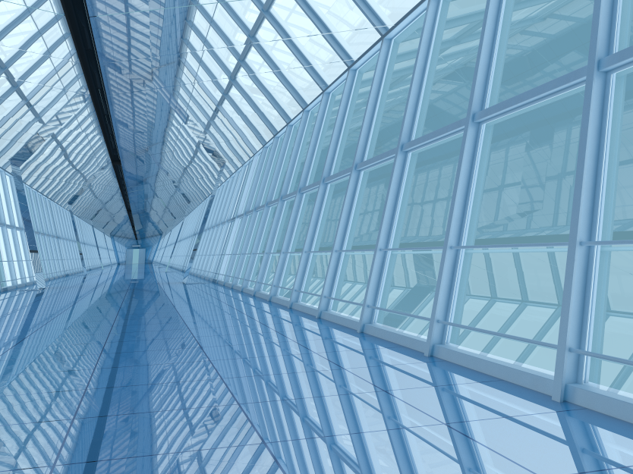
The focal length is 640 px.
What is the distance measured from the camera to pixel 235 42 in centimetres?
915

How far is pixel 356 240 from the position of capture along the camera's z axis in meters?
26.7

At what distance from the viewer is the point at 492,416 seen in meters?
4.13

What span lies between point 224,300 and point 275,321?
197 inches

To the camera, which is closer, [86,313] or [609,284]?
[86,313]

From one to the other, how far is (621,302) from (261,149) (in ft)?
100

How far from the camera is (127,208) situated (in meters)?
39.0

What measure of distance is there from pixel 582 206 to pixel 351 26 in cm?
604

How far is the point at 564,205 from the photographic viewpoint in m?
41.5

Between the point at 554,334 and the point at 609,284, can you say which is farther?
the point at 609,284

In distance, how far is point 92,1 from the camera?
6510 mm

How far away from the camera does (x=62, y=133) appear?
49.8ft

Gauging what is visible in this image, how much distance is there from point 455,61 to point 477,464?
37.9 meters

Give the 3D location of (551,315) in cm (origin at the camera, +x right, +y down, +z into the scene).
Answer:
(1360, 432, 3990)

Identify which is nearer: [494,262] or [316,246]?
[316,246]

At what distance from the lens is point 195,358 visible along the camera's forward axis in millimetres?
6726

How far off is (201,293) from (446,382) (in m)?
13.0

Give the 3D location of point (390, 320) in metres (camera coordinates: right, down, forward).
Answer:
(3.09, 3.28, 28.87)

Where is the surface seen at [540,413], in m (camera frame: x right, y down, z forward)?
(1.30, 0.98, 4.16)

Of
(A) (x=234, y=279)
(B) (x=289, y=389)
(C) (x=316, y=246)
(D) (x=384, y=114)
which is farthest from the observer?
(D) (x=384, y=114)

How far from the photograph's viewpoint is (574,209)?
181 inches

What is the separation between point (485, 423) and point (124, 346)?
487cm

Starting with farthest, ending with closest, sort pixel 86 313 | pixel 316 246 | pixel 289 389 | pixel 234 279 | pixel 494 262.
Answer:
pixel 494 262 → pixel 316 246 → pixel 234 279 → pixel 86 313 → pixel 289 389
